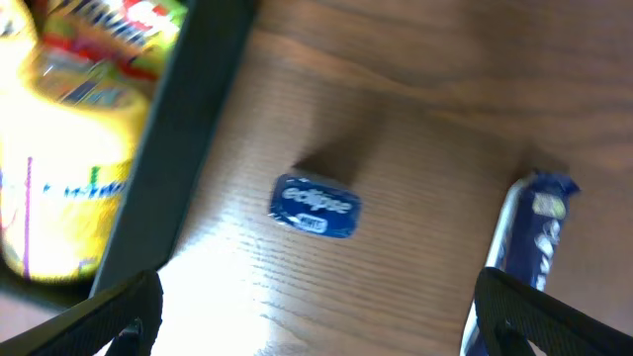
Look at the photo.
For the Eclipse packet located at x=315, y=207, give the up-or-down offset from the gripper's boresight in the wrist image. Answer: up by 0.1 centimeters
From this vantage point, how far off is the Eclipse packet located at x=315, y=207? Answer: 14.0 centimeters
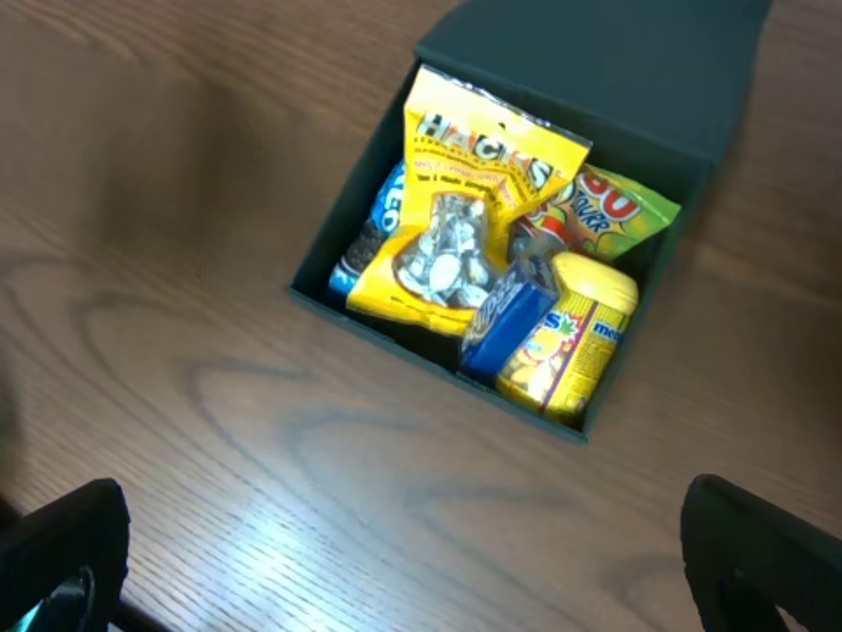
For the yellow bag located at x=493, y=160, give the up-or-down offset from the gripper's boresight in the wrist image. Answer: up by 1.1 centimeters
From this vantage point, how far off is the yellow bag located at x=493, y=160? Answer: 35.1 centimeters
